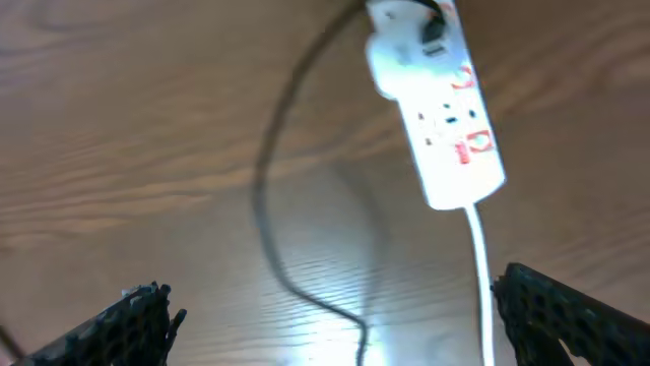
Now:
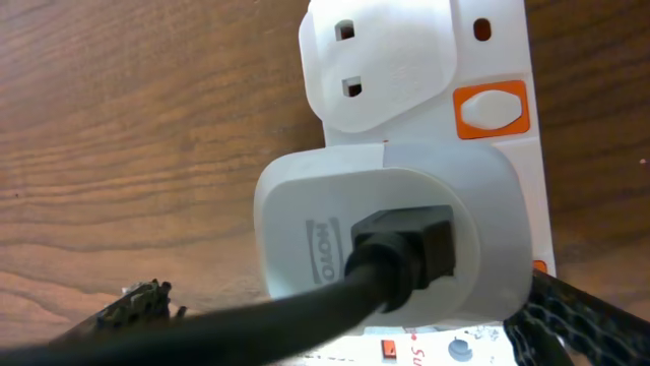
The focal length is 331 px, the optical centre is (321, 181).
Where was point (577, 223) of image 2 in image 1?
[478, 61]
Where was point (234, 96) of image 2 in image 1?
[320, 37]
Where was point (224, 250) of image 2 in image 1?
[325, 116]
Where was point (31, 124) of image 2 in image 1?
[177, 78]
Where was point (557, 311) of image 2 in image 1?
on the gripper
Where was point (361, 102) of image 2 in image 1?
[396, 19]
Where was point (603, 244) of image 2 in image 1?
[488, 66]
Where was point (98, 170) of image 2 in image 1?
[234, 94]
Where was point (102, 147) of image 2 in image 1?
[236, 80]
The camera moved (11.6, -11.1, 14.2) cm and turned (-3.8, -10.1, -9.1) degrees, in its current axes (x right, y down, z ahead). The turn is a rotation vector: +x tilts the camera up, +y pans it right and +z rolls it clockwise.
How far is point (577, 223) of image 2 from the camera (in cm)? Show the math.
Same point in image 1: (478, 61)
Lens distortion: small
Corrected for the turn = (478, 61) rotated by (3.8, 10.1, 9.1) degrees = (585, 55)
Shift in y = 55 - 223 = -168 px
Pixels from centre = 55 - 181 = -126 px
Depth = (focal length × move down - pixels from centre × move ahead) / shift = (331 × (-11.1) - (-126) × 14.2) / (-168) = (-3674.1 - (-1789.2)) / (-168) = -1884.9 / (-168) = 11.2 cm
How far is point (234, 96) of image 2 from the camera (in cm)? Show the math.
Same point in image 1: (320, 37)
Lens distortion: small
Corrected for the turn = (320, 37) rotated by (3.8, 10.1, 9.1) degrees = (406, 13)
Shift in x = 406 - 234 = 172 px
Pixels from centre = 406 - 321 = 85 px
Depth = (focal length × move right - pixels from centre × move ahead) / shift = (331 × 11.6 - 85 × 14.2) / 172 = (3839.6 - 1207) / 172 = 2632.6 / 172 = 15.3 cm
